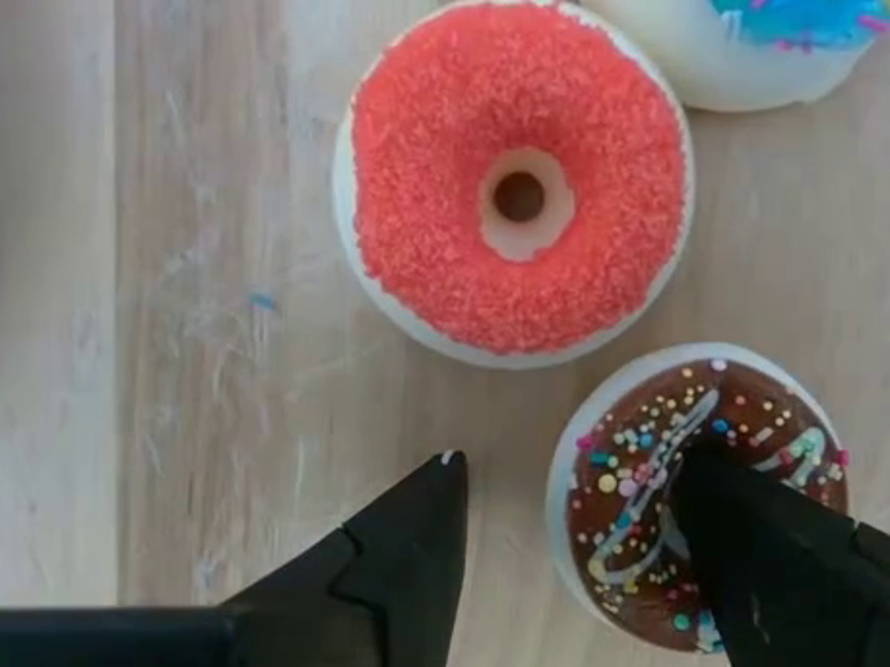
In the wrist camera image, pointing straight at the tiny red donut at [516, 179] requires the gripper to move up.
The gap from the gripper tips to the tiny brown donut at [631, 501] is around 2.0 cm.
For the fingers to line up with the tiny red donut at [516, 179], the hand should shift 0.9 cm to the left.
